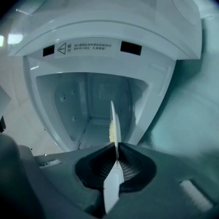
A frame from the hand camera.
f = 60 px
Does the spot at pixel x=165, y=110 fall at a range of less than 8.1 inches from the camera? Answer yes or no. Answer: yes
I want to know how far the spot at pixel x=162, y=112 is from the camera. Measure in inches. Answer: That's 3.4 inches.
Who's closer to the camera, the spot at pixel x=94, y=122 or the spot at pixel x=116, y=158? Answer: Closer: the spot at pixel x=116, y=158
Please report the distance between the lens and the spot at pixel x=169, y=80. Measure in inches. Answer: Depth: 2.2 inches.
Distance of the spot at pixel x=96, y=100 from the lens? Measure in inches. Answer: The spot at pixel x=96, y=100 sits about 13.4 inches away.
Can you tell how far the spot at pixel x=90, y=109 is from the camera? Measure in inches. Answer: 14.7 inches, roughly.
